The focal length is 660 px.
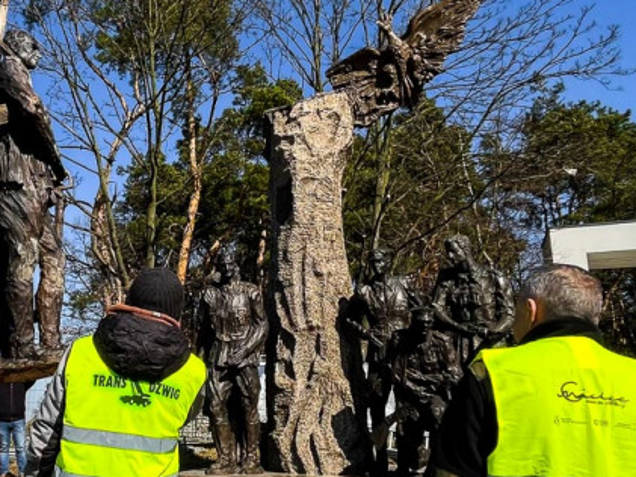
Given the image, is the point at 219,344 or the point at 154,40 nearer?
the point at 219,344

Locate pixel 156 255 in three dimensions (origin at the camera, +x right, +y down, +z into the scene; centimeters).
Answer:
(-374, 40, 1479)

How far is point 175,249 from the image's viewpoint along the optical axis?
49.3 ft

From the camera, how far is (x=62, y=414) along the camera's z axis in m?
2.06

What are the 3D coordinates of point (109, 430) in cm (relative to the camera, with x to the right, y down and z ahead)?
(-66, 61, 201)

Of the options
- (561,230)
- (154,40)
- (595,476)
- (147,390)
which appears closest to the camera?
(595,476)

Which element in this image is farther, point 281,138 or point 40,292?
point 281,138

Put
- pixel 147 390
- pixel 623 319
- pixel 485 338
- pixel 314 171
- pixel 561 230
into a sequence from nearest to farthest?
pixel 147 390, pixel 485 338, pixel 314 171, pixel 561 230, pixel 623 319

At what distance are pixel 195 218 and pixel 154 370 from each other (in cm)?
1300

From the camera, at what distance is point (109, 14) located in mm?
14143

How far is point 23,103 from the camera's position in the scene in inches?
169

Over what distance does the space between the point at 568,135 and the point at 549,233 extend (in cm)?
387

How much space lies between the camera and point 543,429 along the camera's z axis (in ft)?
5.29

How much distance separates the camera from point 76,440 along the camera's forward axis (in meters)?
1.99

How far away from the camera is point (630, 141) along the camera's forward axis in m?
27.6

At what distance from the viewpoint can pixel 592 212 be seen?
2601 centimetres

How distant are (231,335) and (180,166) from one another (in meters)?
8.57

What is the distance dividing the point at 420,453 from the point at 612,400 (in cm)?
560

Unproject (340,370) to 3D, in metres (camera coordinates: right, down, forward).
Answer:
(0.21, 1.50, 7.59)

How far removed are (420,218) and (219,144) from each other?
5.02 metres

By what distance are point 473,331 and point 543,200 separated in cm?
1683

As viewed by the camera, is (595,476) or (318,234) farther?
(318,234)

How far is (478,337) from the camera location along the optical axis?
22.4ft
